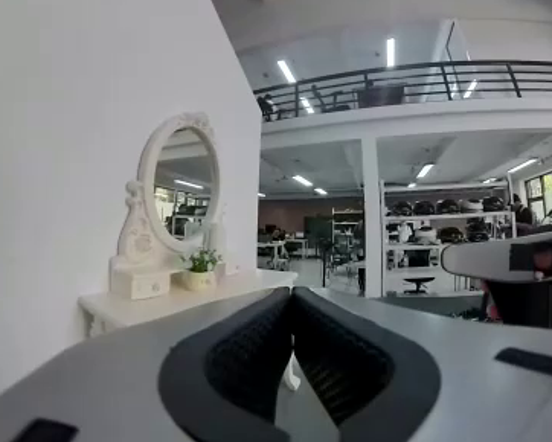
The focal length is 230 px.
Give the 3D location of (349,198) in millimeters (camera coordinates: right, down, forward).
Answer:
(1956, -553, 5891)

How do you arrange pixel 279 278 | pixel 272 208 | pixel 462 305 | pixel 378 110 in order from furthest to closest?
1. pixel 272 208
2. pixel 378 110
3. pixel 462 305
4. pixel 279 278

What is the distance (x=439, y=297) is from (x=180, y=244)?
3361 millimetres

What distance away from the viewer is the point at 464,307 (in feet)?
7.217

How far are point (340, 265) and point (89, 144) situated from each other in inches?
141.35

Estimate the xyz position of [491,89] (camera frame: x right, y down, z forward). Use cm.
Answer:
(351.6, -198.2, 242.0)

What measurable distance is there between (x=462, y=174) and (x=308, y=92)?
406.4 centimetres

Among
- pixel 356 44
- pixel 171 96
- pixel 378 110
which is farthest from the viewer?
pixel 356 44

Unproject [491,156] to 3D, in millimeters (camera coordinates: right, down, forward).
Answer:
(4067, -1046, 3186)

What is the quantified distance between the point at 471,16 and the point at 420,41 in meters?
1.238

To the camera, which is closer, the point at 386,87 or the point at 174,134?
the point at 174,134

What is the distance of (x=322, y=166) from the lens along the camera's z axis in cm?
485.0

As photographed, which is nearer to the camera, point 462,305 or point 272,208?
point 462,305

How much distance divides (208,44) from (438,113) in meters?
3.176

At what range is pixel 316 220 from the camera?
6.170 metres

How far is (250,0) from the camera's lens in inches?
135.73

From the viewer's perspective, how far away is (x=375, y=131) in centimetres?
302.3

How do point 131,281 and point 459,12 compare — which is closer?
point 131,281

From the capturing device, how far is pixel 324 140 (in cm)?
336.9

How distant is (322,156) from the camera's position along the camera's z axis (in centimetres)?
416.3

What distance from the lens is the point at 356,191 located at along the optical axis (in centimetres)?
580.6

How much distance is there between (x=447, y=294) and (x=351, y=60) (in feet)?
16.518

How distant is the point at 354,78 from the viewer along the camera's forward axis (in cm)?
335.9
